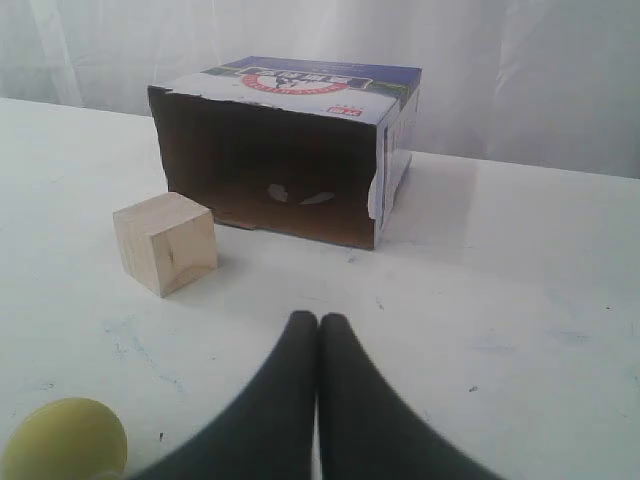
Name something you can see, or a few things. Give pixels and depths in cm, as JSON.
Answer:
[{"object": "cube", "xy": [165, 243], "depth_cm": 40.7}, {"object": "box", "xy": [291, 150], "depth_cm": 69.4}]

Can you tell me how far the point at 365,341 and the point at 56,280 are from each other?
0.28 m

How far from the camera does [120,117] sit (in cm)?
86.7

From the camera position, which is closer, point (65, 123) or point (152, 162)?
point (152, 162)

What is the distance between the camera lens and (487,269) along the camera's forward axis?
18.28 inches

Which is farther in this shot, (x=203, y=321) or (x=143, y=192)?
(x=143, y=192)

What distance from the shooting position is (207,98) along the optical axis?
479 mm

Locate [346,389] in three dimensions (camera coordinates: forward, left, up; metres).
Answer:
(0.083, -0.005, -0.029)

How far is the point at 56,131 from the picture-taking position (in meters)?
0.80

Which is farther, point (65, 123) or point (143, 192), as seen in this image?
point (65, 123)

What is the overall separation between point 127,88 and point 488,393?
0.85 m

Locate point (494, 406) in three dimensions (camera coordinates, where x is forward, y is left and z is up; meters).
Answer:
(0.328, -0.116, -0.124)

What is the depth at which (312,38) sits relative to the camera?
0.77 metres

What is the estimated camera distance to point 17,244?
1.643 ft

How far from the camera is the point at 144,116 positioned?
34.34 inches

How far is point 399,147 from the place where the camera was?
0.55 metres

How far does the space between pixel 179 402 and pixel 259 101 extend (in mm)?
278

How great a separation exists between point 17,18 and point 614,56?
3.369 ft
